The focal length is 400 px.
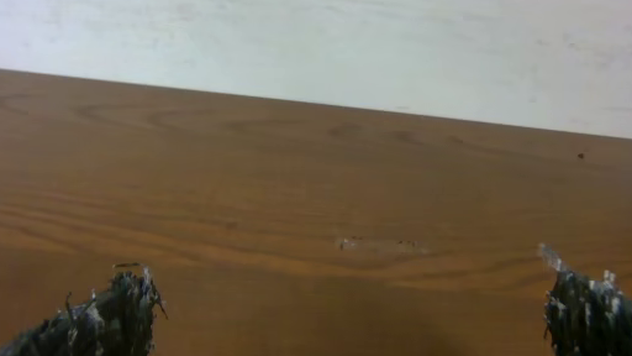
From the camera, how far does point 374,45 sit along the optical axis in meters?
0.564

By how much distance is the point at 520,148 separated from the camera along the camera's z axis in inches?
21.45

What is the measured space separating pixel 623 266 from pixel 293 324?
0.316 metres

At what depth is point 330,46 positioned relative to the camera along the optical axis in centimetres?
57.0

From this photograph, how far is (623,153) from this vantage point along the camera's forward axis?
0.561m

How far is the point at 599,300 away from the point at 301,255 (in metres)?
0.281

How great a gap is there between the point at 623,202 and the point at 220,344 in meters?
0.473

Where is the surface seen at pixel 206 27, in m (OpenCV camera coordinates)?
(-0.154, -0.213, 0.570)

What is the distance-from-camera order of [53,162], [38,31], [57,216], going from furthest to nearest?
[38,31], [53,162], [57,216]

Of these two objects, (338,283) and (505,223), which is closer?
(338,283)

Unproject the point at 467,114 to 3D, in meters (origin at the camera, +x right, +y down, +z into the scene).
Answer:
(0.236, -0.099, 0.607)

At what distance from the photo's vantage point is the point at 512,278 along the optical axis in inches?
13.33

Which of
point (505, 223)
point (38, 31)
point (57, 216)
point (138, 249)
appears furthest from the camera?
point (38, 31)

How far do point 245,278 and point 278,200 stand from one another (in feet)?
0.342

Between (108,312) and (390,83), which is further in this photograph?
(390,83)

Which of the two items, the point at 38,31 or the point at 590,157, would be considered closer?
the point at 590,157

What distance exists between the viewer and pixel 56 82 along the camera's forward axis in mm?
606

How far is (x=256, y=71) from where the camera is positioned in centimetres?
59.7

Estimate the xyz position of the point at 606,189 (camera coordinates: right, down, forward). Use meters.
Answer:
(0.362, 0.015, 0.474)

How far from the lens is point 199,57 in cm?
59.4

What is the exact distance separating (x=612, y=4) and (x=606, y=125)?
18.6 cm

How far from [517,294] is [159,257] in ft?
0.965

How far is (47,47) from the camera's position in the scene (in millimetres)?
604
